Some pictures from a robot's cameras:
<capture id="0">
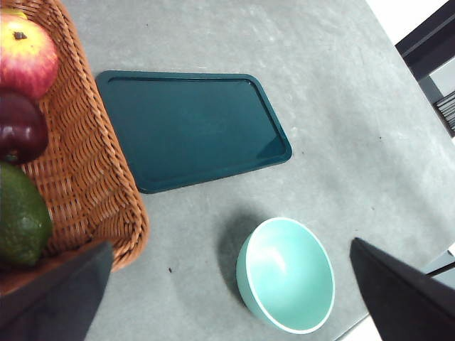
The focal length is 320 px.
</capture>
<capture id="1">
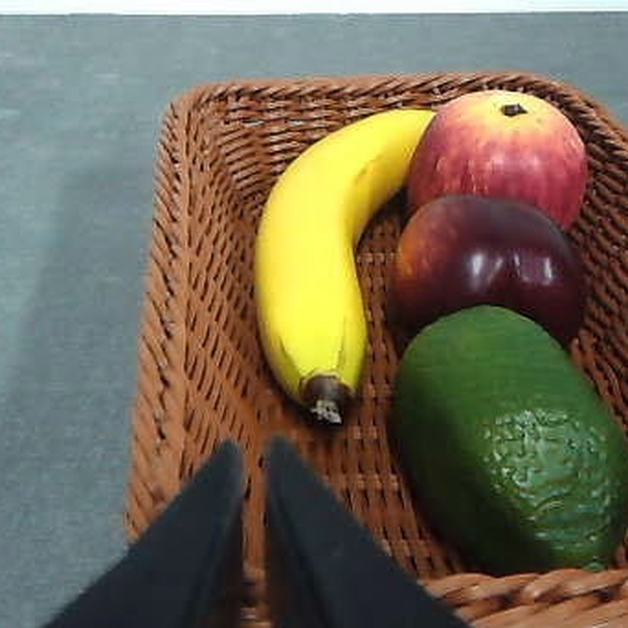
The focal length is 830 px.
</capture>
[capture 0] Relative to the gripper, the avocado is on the left.
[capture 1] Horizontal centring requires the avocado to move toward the left.
